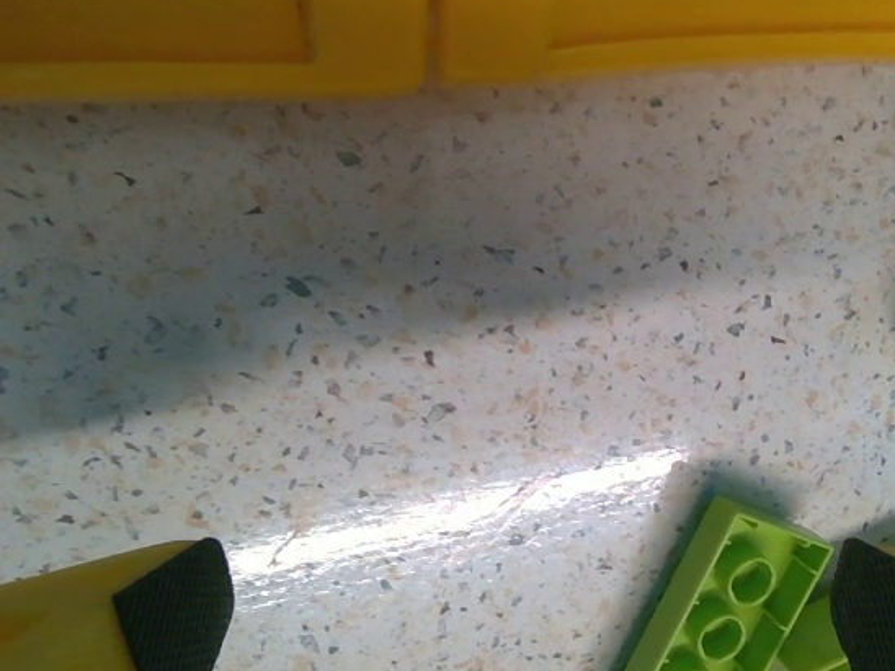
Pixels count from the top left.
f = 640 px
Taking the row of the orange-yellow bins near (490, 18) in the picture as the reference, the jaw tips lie below it.
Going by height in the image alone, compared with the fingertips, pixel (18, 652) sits lower.
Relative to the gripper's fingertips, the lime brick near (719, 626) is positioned 5 centimeters right, 6 centimeters down and 4 centimeters forward.
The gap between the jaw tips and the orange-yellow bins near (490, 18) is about 8 centimeters.
